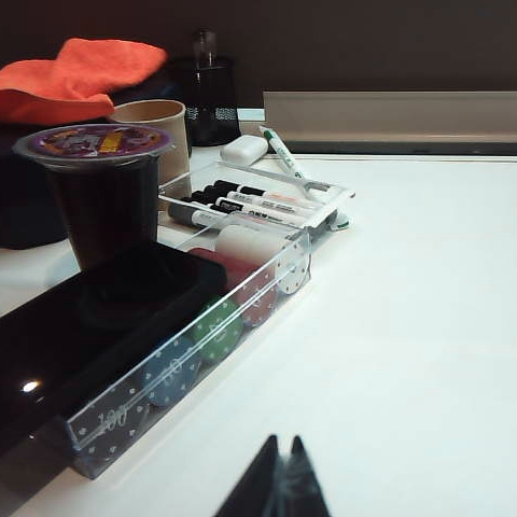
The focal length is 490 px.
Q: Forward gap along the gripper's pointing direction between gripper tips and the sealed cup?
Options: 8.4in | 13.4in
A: 8.4in
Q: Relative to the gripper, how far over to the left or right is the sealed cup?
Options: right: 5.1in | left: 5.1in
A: left: 5.1in
